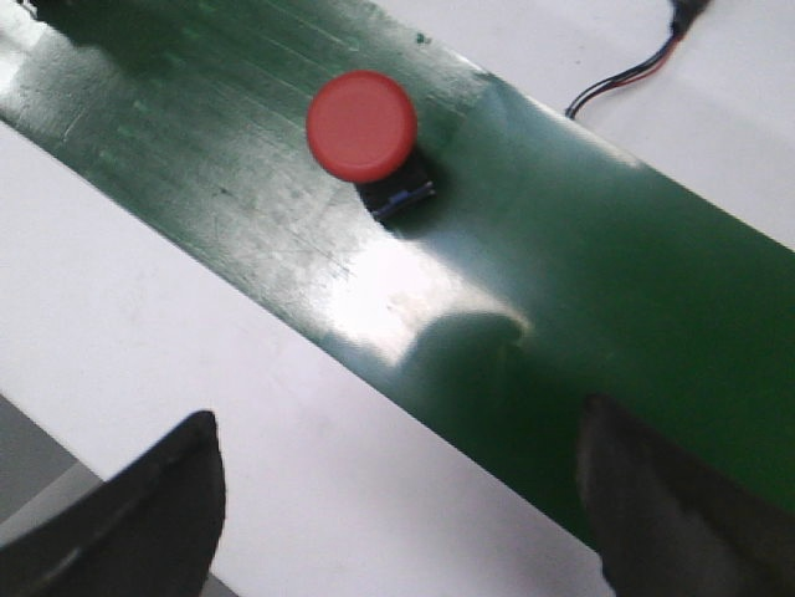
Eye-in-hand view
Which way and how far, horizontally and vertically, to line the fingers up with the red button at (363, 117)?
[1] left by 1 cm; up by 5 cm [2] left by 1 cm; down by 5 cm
[1] left by 1 cm; up by 5 cm
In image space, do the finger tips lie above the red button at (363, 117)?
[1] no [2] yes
[1] no
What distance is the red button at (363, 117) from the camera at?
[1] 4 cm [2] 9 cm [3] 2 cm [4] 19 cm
[4] 19 cm
